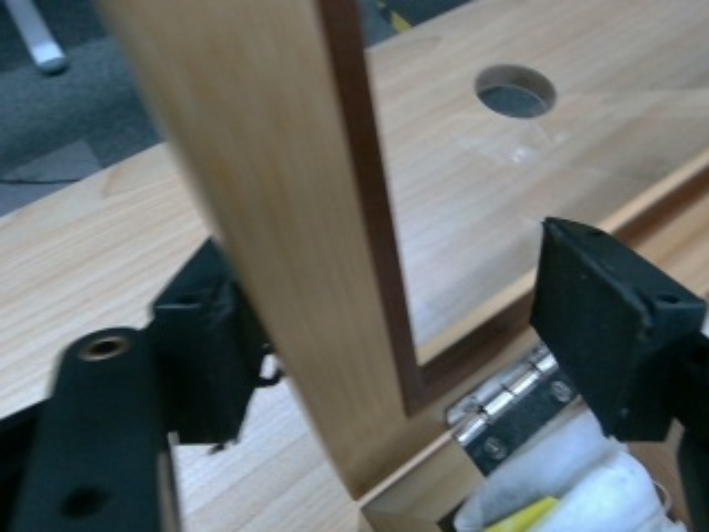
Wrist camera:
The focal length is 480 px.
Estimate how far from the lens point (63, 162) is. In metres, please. 1.146 m
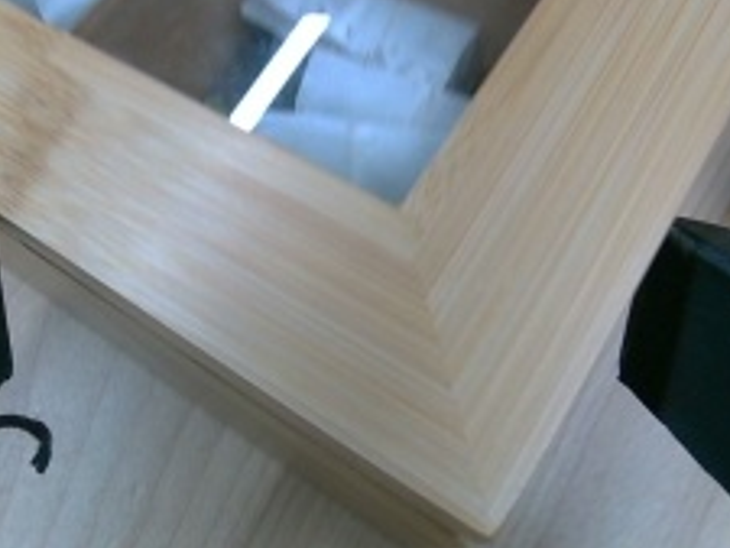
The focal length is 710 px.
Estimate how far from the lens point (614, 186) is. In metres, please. 0.079 m
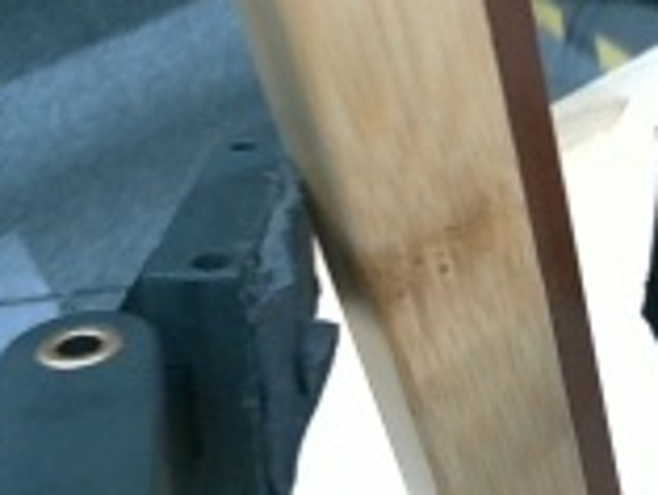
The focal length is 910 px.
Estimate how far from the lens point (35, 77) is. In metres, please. 1.609 m
